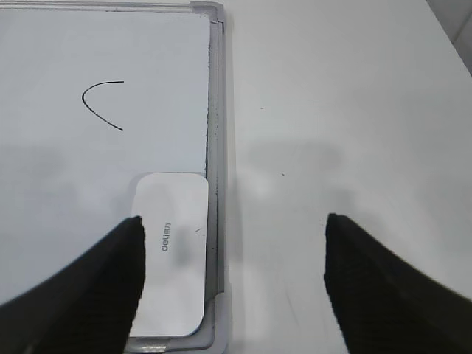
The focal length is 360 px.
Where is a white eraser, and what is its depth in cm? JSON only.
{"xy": [173, 247], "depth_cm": 30.0}
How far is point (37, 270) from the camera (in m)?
0.307
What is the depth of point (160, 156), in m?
0.379
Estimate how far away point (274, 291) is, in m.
0.315
